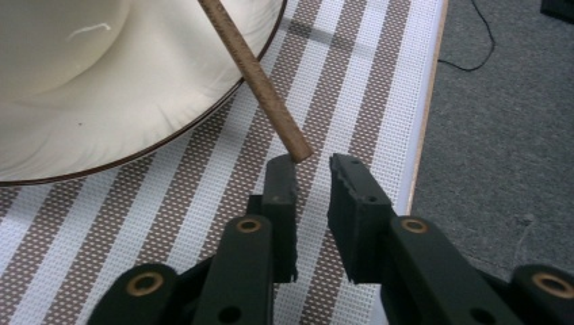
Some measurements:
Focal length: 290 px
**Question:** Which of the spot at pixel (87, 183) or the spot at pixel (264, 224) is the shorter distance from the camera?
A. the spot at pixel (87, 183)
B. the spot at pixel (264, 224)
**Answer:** B. the spot at pixel (264, 224)

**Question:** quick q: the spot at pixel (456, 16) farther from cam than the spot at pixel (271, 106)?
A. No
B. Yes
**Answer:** B. Yes

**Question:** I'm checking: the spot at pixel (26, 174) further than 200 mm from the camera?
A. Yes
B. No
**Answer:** B. No

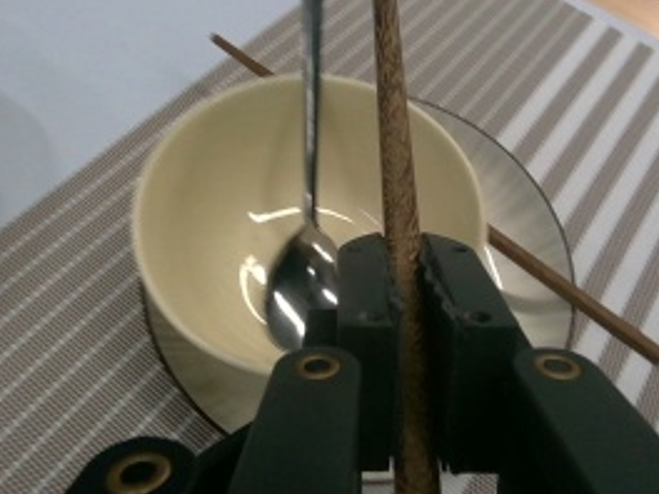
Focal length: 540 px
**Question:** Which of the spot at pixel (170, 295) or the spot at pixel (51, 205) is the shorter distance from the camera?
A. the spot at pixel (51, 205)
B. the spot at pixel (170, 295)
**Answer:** B. the spot at pixel (170, 295)

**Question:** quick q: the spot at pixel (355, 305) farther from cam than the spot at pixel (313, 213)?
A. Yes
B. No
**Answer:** B. No

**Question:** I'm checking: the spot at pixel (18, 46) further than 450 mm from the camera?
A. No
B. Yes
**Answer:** A. No

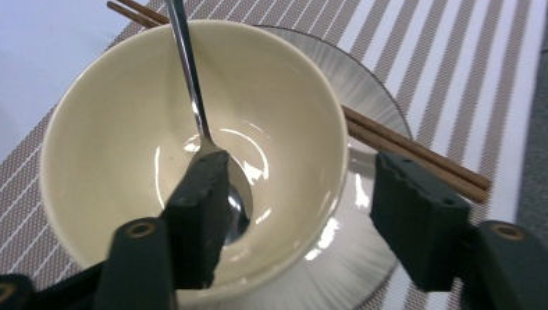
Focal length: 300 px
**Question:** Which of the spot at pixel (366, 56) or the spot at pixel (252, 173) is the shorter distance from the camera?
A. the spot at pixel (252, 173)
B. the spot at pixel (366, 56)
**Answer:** A. the spot at pixel (252, 173)

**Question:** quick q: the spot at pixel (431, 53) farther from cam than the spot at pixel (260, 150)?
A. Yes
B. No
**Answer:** A. Yes

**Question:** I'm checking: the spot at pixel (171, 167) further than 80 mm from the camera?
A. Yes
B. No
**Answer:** A. Yes

